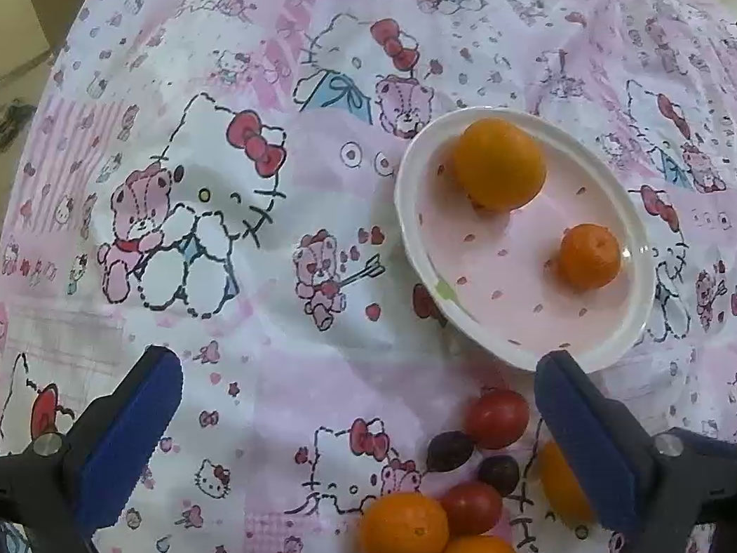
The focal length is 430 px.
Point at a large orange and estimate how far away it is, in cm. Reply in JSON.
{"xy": [496, 161], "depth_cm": 25.2}
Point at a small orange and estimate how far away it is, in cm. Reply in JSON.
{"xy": [402, 529], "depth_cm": 15.8}
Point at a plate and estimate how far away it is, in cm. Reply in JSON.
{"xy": [484, 266], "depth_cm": 26.5}
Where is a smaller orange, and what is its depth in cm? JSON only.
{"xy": [590, 260], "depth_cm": 25.0}
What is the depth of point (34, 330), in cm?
20.1
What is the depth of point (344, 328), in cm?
22.1
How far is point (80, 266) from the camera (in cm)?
20.9
